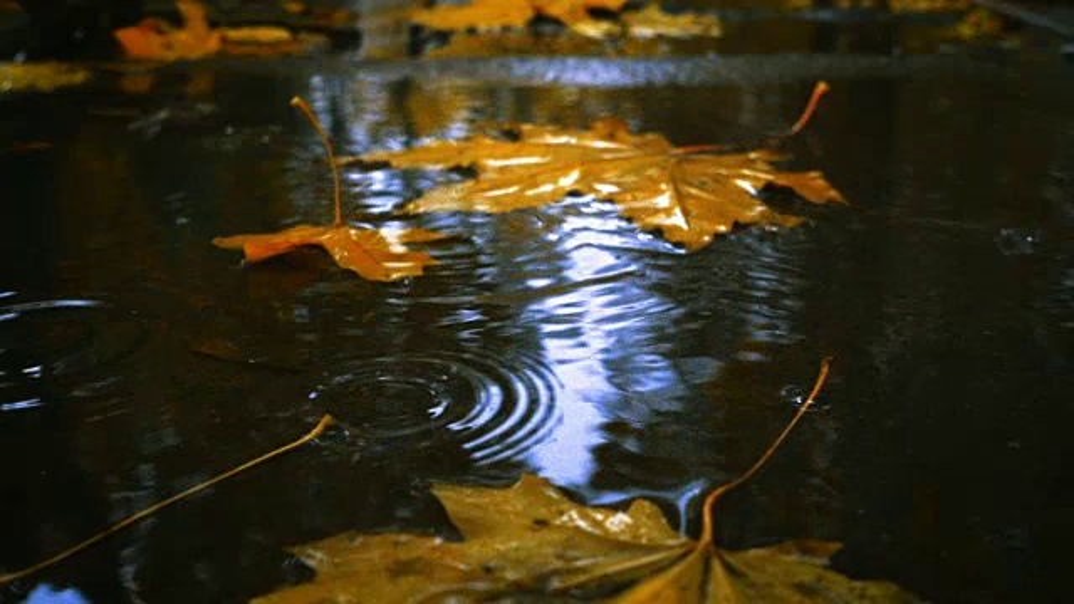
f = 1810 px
In camera coordinates, the orange maple leaf at (341, 237) has a depth of 62 cm.
